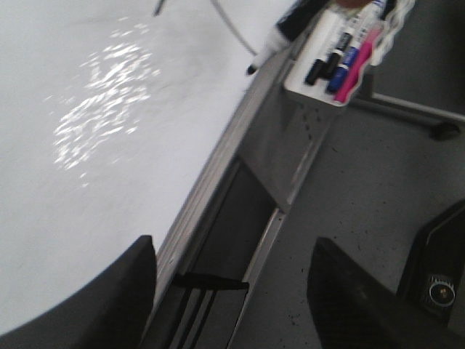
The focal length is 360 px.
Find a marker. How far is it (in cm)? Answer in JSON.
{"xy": [293, 23], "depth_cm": 18.3}
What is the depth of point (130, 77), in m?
0.26
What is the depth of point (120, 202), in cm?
26.1
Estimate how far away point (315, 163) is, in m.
1.15
